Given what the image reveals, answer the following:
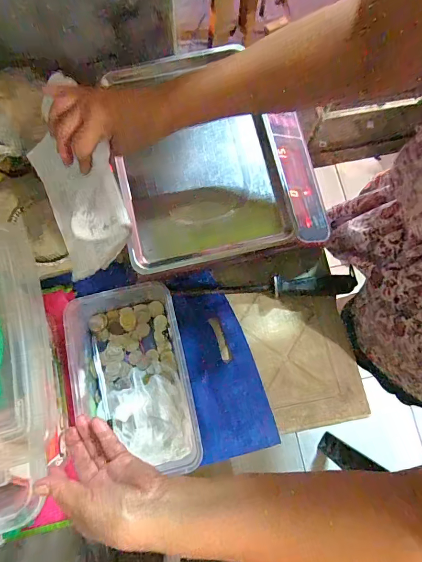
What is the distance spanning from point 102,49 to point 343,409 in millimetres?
673

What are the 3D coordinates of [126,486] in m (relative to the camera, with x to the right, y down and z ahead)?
(-0.076, 0.184, 0.324)

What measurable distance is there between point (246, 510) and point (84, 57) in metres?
0.647

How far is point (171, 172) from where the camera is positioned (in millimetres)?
520

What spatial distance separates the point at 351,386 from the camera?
0.574 metres

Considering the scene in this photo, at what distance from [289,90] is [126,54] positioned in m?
0.335

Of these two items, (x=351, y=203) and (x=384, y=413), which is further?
(x=384, y=413)

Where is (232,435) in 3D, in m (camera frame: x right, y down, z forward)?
(0.031, 0.230, 0.547)

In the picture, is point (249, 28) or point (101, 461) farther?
point (249, 28)

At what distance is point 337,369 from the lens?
57.9cm

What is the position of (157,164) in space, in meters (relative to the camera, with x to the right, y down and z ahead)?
(-0.078, -0.168, 0.516)

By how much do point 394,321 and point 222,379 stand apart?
26.3 cm

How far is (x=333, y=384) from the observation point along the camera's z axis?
1.885 ft

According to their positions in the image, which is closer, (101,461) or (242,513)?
(242,513)

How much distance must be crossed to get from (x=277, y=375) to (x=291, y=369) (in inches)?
0.95

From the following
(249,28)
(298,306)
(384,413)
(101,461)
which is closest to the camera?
(101,461)

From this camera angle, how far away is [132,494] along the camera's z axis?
0.315m

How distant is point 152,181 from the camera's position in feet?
1.698

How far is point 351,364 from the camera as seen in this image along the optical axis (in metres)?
0.584

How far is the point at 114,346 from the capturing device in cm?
57.7

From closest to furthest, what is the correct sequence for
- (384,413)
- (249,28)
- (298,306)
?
(298,306) < (384,413) < (249,28)

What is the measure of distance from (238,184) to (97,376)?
1.185ft

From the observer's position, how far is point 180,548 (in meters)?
0.299
